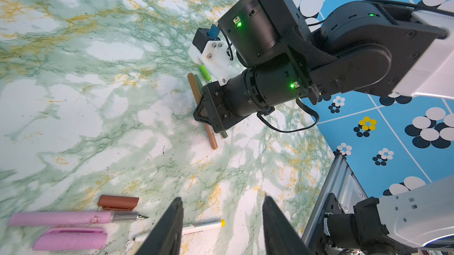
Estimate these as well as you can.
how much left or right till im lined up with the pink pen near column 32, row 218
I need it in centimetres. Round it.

18 centimetres left

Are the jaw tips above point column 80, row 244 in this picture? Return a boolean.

true

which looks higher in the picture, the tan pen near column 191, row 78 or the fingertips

the tan pen near column 191, row 78

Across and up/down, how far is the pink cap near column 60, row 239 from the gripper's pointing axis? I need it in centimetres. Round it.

15 centimetres left, 9 centimetres down

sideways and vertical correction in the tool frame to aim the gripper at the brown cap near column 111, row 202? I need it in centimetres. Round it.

13 centimetres left, 10 centimetres down

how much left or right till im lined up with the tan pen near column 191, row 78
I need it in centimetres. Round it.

6 centimetres left

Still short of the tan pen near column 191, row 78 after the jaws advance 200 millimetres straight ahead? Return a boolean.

true

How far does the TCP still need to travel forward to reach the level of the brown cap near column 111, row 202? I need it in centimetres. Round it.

7 centimetres

